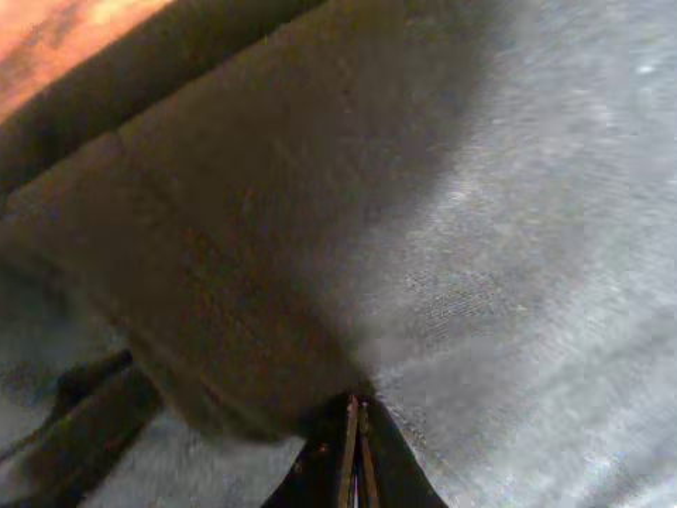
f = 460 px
How far is the spot at x=518, y=98 from me, looking through this camera? Answer in a sentence. The camera depth at the spot at x=518, y=98 is 3.5 inches.
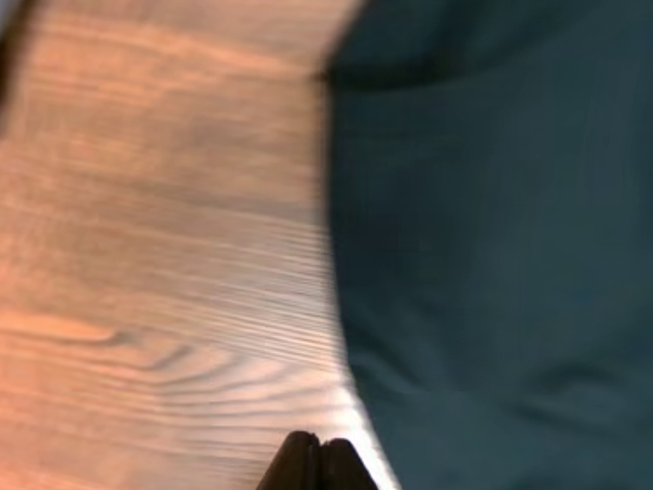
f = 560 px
How far is the spot at x=626, y=125 from me, looking through this camera? Answer in a sentence. The camera depth at the spot at x=626, y=125 is 9.6 inches.
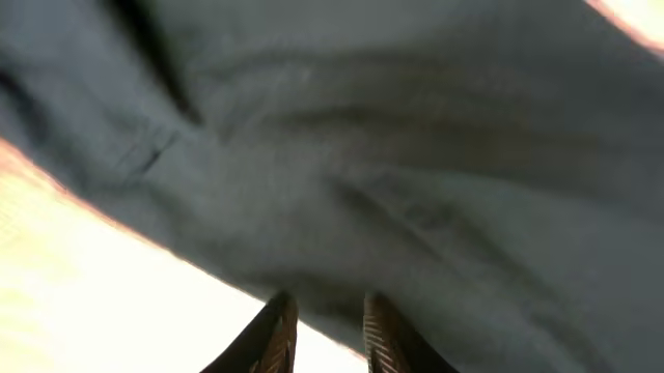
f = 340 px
How far is the spot at x=58, y=224 from me, looking through this camera? Answer in a sentence. The camera depth at the spot at x=58, y=224 is 8.2 inches.
